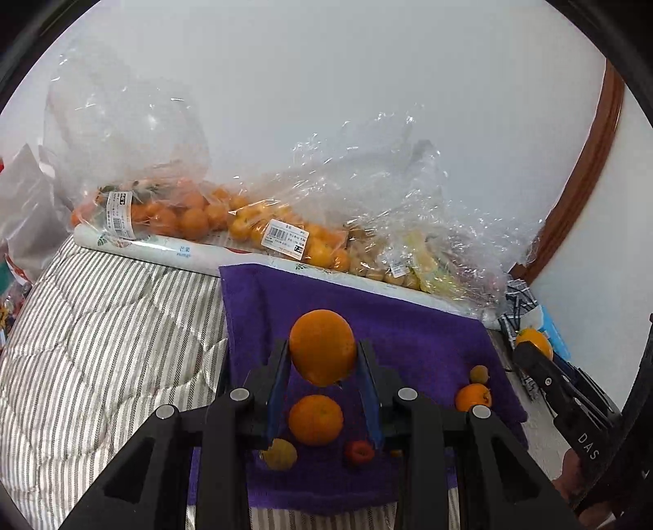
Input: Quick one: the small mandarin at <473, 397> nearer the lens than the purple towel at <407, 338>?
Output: yes
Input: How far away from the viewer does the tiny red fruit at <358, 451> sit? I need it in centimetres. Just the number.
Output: 15.6
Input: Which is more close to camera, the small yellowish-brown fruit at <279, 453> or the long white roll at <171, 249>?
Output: small yellowish-brown fruit
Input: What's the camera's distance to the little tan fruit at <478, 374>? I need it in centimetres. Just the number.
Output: 25.5
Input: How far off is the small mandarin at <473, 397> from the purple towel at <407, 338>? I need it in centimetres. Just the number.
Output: 10.8
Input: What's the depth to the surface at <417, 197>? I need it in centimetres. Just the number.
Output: 33.8
